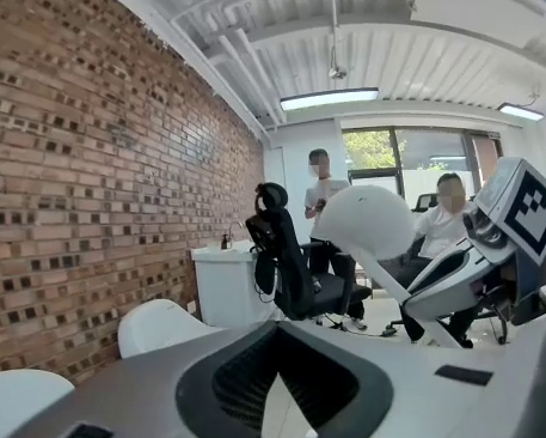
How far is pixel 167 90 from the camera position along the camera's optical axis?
109.6 centimetres

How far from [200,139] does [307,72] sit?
174.9cm

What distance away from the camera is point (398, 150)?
2784 millimetres

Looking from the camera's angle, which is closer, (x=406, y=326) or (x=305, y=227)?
(x=406, y=326)

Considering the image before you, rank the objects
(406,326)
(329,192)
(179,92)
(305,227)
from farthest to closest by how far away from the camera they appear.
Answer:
(305,227), (329,192), (179,92), (406,326)

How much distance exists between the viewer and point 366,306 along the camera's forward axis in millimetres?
1815

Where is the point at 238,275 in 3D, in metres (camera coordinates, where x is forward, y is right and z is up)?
(1.218, -0.244, -0.399)

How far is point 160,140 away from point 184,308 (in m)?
1.215

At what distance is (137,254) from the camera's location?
0.887 m

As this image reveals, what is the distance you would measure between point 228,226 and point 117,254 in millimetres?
1198

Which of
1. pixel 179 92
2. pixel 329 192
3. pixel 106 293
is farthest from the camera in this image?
pixel 329 192

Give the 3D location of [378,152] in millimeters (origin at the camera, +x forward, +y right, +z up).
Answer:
(2889, 1873, 1200)

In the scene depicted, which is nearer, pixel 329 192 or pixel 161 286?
pixel 161 286

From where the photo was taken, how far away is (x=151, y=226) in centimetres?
99.3

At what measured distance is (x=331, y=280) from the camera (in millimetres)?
1321

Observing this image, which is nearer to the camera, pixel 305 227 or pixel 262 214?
pixel 262 214

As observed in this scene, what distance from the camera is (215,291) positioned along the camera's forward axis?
1282mm

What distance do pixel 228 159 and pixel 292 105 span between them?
109.6 centimetres

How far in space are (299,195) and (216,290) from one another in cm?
214.7

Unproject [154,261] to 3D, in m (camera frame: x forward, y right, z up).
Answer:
(0.992, -0.742, -0.261)

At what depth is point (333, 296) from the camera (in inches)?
39.47

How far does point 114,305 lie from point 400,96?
4142mm

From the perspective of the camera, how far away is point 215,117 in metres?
1.743
